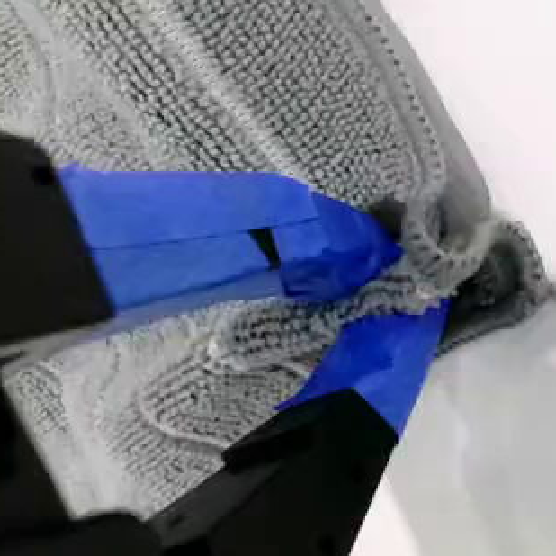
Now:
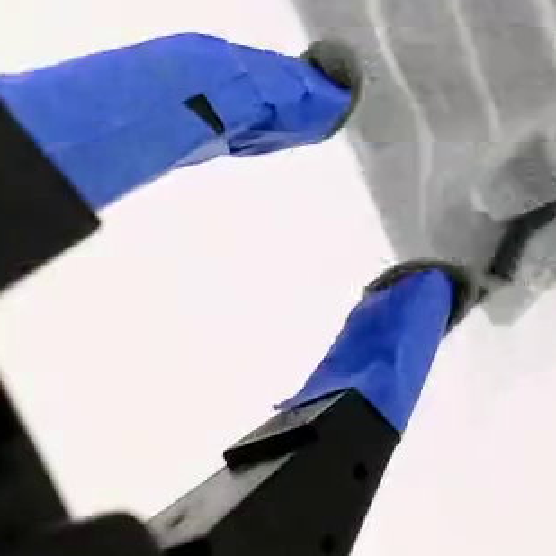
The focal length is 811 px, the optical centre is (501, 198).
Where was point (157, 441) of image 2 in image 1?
out of view
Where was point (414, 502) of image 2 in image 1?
out of view
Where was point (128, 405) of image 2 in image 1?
out of view
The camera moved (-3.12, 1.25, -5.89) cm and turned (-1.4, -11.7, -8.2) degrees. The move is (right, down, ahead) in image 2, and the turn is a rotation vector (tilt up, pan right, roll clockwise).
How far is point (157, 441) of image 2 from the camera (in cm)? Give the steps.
Same point in image 1: out of view, so can't triangulate
Estimated depth: about 30.2 cm
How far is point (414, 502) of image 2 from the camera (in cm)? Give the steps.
Same point in image 1: out of view, so can't triangulate
Estimated depth: about 25.1 cm
